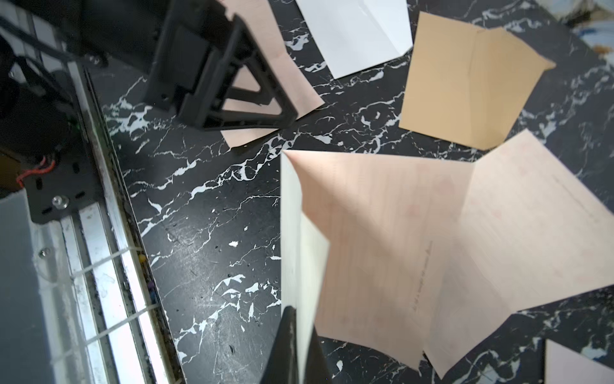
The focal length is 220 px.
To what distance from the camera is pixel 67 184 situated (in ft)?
0.792

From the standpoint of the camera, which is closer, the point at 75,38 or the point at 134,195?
the point at 75,38

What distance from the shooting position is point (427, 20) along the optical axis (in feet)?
1.141

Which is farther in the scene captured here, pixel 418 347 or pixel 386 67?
pixel 386 67

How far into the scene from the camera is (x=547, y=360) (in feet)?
0.697

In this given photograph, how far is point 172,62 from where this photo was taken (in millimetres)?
112

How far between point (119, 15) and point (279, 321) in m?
0.239

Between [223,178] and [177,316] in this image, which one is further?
[223,178]

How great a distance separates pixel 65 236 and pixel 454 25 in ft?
1.960

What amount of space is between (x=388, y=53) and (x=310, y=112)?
0.507 ft

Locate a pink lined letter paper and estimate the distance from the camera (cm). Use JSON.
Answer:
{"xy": [465, 233], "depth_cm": 24.0}

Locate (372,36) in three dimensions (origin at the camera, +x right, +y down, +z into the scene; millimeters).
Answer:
(115, -228, 331)

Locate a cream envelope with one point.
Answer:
(294, 233)

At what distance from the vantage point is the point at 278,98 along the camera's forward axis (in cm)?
15.4

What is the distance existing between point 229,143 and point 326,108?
0.453ft

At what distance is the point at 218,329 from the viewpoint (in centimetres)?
21.3

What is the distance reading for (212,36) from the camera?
0.116 m

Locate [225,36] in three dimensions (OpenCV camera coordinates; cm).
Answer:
(-4.0, -8.1, 11.8)

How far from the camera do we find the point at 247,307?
0.220 metres
